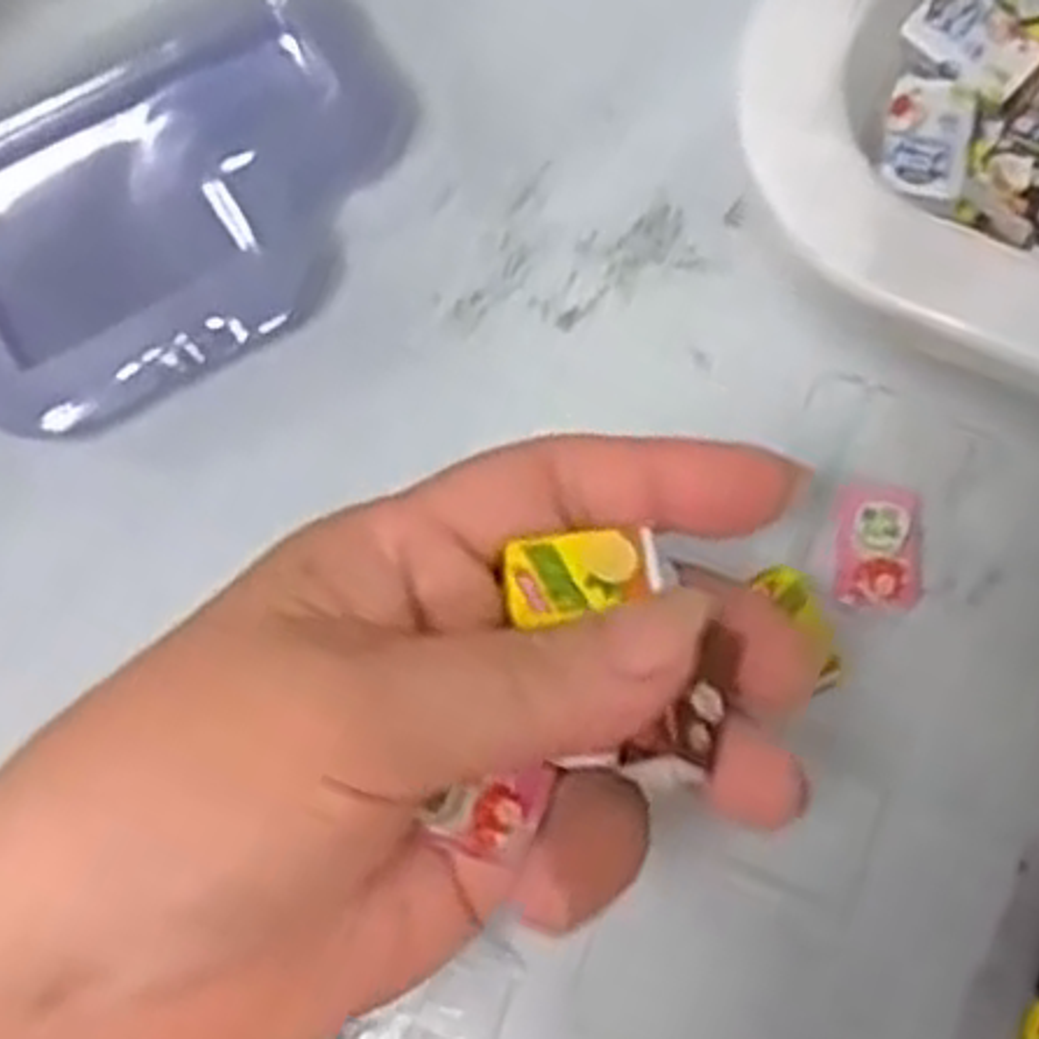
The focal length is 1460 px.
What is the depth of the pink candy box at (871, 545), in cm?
30.5
